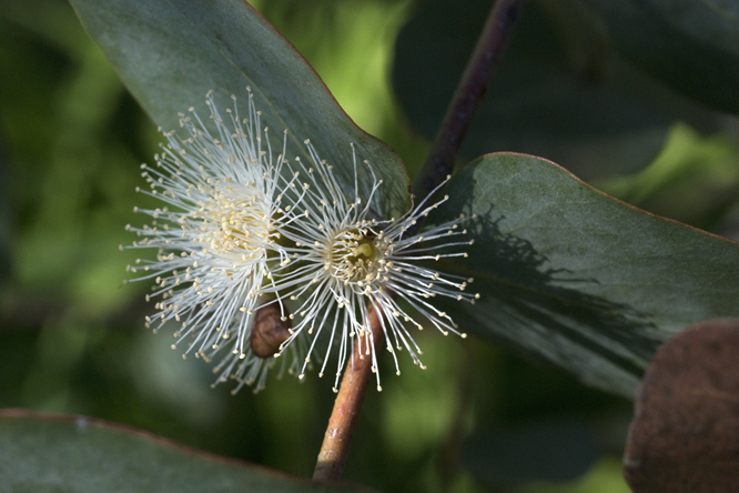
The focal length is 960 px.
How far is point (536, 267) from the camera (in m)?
0.089
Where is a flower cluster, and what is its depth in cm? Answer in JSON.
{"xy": [283, 254], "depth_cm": 9.4}
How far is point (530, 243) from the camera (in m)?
0.087
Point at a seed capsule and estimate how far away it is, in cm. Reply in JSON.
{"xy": [269, 330], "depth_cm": 9.0}
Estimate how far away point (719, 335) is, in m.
0.070
